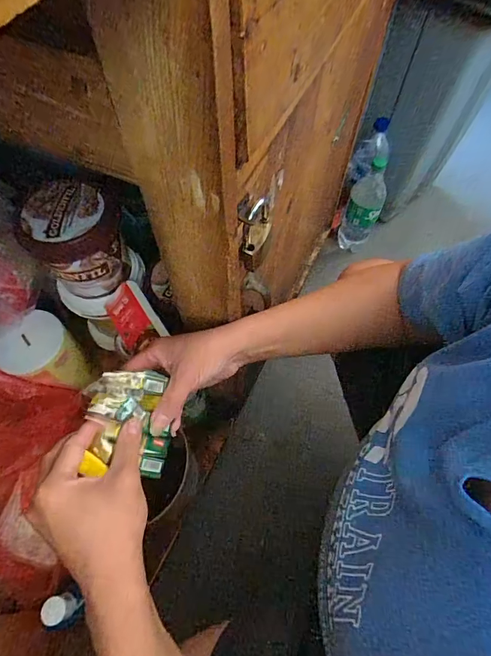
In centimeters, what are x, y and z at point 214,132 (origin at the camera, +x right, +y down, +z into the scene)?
(-1.9, -11.9, 23.5)

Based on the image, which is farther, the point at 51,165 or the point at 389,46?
the point at 389,46

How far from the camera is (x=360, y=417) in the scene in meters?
0.578

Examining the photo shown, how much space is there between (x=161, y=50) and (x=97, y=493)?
1.006 feet

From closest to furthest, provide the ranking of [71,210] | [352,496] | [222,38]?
[222,38] < [352,496] < [71,210]

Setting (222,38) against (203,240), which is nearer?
(222,38)

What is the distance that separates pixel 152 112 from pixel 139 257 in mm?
403

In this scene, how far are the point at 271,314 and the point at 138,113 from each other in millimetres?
254

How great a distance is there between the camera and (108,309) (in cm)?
57.1

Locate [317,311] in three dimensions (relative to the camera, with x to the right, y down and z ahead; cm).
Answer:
(8.5, -1.9, 45.1)

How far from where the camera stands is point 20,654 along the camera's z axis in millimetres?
558

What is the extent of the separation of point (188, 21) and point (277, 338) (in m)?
0.306

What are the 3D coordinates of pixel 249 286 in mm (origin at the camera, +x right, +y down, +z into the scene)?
(5, -50, 464)

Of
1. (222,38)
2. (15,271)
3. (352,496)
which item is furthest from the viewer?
(15,271)

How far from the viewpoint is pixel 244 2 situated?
19.4 cm

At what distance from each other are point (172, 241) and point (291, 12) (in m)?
0.192

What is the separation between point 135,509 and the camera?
1.024 ft

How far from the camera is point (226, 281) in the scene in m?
0.378

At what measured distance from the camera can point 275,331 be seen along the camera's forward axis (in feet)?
1.428

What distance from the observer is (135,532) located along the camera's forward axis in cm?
30.5

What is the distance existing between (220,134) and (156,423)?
268mm

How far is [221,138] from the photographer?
24.0cm

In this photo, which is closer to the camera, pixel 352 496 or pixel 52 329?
pixel 352 496
